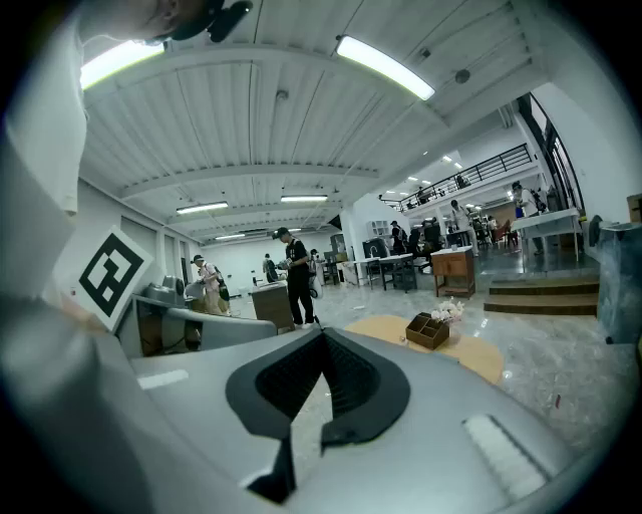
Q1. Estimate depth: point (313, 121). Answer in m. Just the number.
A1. 1.636

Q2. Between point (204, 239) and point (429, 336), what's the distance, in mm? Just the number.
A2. 6231

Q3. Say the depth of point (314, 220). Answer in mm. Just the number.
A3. 5082

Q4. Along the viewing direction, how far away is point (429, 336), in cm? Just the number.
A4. 63.4

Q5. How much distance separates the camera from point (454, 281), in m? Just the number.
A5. 2.035

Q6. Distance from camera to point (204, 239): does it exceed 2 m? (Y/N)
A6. Y

